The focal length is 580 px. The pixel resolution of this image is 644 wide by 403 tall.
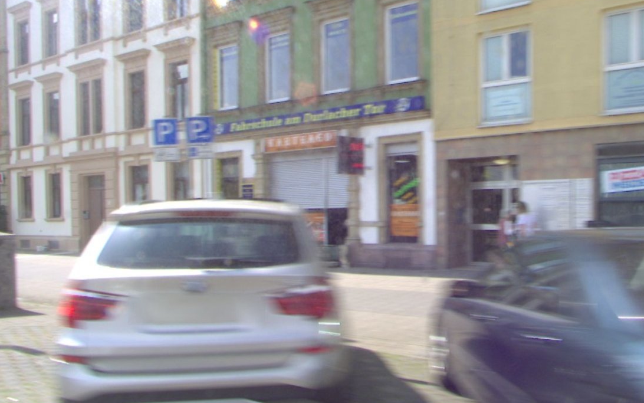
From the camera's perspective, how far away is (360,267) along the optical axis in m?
16.3

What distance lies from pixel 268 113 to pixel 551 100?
943 centimetres

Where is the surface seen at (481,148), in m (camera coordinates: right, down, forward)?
(4.00, -1.27, 14.13)

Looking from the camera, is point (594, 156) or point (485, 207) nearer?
point (594, 156)

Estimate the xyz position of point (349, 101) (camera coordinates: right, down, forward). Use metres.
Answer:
(0.83, -2.77, 16.95)

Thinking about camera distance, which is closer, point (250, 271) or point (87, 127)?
point (250, 271)

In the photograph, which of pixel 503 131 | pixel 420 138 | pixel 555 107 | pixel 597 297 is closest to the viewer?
pixel 597 297

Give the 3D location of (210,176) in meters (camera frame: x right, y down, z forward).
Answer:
(-3.78, -0.84, 21.04)

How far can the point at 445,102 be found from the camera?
14744mm

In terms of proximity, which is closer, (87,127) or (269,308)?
(269,308)

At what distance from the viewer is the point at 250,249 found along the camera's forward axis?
12.2 feet

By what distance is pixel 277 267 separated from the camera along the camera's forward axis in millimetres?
3613

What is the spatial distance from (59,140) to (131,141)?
5.14 meters

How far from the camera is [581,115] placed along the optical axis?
12423 millimetres

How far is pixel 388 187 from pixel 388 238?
1373 millimetres

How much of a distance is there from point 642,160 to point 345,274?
751 cm

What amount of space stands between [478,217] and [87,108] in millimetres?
17929

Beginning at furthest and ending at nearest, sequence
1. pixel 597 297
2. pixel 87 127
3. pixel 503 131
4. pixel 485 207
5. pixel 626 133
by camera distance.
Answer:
pixel 87 127 > pixel 485 207 > pixel 503 131 > pixel 626 133 > pixel 597 297

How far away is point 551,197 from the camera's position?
507 inches

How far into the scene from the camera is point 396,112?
51.6 ft

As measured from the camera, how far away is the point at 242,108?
19829mm

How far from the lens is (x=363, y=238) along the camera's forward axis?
16649mm

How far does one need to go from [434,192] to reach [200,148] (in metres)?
7.15
